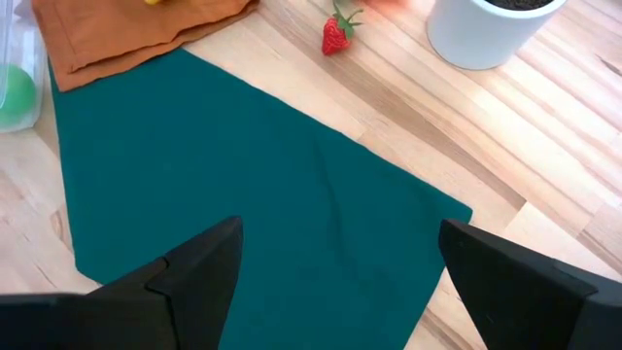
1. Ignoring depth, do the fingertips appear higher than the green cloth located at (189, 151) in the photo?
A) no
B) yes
A) no
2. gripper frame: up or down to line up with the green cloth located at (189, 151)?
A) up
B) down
B) down
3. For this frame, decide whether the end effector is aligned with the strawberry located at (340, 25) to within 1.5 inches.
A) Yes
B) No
B) No
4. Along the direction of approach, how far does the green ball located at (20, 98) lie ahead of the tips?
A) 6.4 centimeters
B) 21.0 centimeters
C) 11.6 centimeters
B) 21.0 centimeters
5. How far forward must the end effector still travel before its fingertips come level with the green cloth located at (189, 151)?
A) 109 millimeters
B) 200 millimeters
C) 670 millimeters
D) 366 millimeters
B) 200 millimeters
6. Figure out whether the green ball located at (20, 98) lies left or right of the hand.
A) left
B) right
A) left
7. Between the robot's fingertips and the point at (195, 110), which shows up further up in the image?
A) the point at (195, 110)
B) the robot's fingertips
A) the point at (195, 110)
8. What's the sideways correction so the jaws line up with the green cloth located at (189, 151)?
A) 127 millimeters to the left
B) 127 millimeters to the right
A) 127 millimeters to the left
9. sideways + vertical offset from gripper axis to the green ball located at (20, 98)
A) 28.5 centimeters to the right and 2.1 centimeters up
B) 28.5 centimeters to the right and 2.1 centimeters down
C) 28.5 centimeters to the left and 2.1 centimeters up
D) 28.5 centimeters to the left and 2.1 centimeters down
C) 28.5 centimeters to the left and 2.1 centimeters up
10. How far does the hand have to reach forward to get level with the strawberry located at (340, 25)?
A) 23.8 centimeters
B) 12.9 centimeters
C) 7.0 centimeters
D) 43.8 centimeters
A) 23.8 centimeters
